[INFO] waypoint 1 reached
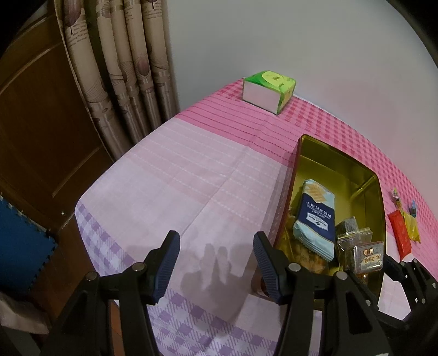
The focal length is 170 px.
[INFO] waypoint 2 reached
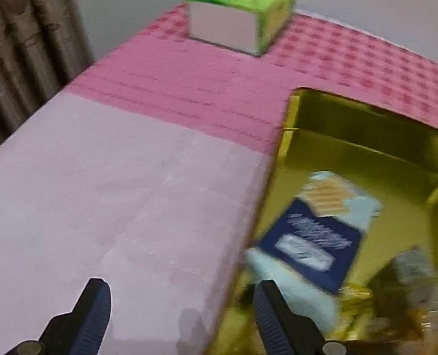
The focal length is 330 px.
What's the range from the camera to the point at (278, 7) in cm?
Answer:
35.7 centimetres
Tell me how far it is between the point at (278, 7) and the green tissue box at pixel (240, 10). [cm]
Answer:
6.2 centimetres
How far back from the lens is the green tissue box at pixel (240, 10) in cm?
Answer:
32.7 centimetres
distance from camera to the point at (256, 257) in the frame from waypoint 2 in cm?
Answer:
16.4 centimetres
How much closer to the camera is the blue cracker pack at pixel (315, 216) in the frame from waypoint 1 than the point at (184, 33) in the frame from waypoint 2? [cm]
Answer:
23.5 centimetres
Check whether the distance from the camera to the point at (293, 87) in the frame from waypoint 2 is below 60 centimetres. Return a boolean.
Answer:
true
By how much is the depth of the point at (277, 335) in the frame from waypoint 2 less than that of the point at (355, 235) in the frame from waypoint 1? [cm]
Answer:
6.8 centimetres
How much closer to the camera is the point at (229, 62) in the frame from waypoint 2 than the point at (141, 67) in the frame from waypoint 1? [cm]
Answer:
14.0 centimetres
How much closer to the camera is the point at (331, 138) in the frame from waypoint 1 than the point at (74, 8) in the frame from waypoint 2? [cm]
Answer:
36.6 centimetres
